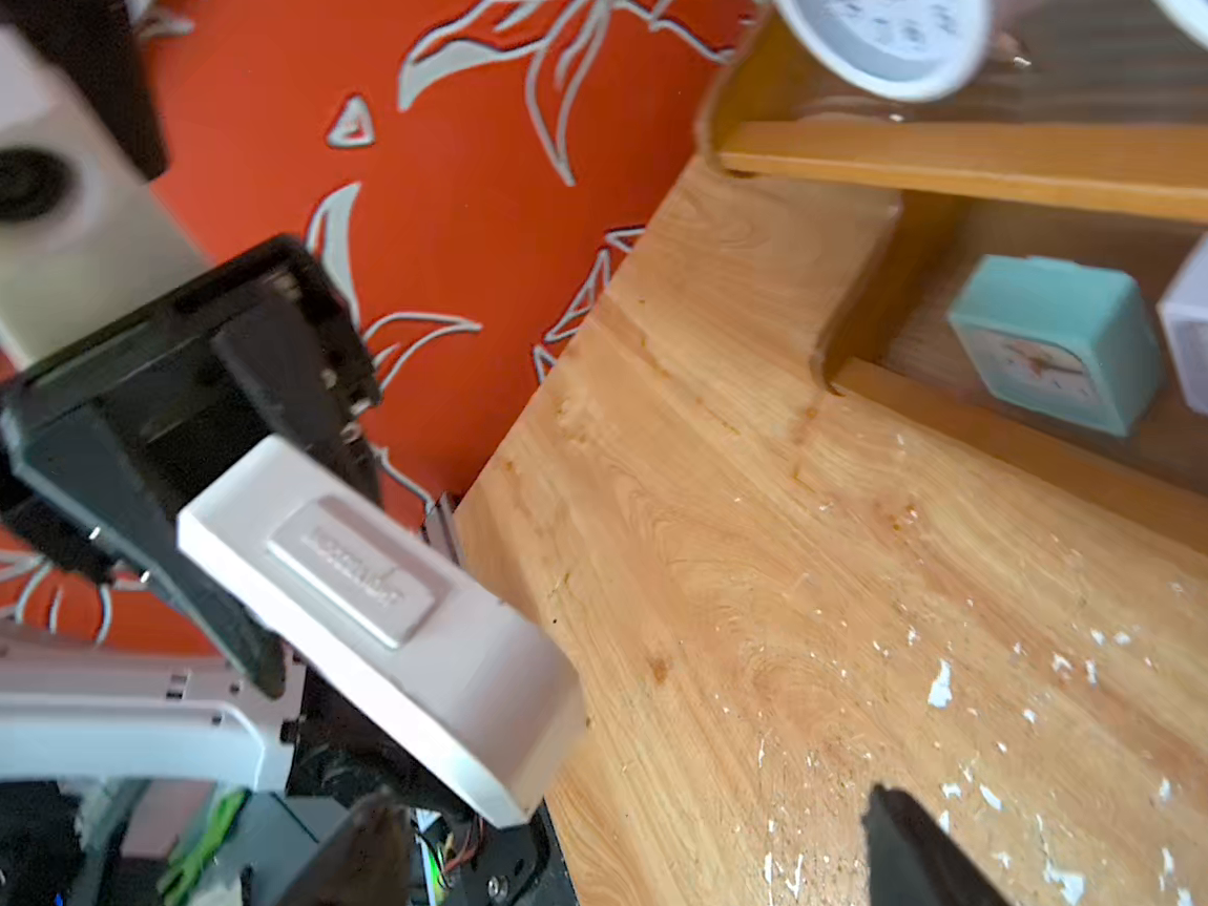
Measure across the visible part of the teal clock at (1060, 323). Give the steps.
True size: about 6.1 cm
Edge pixels: (1036, 410), (1078, 265)
Apparent size = sqrt((1078 - 1036)^2 + (410 - 265)^2) = 151 px
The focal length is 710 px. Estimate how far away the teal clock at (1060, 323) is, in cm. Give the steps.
Distance from the camera = focal length * true size / apparent size = 710 * 6.1 / 151 = 28.7 cm
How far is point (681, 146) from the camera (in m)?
0.74
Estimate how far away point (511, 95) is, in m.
0.65
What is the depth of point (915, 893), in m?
0.08
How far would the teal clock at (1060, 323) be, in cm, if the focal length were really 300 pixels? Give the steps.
Distance from the camera = focal length * true size / apparent size = 300 * 6.1 / 151 = 12.1 cm
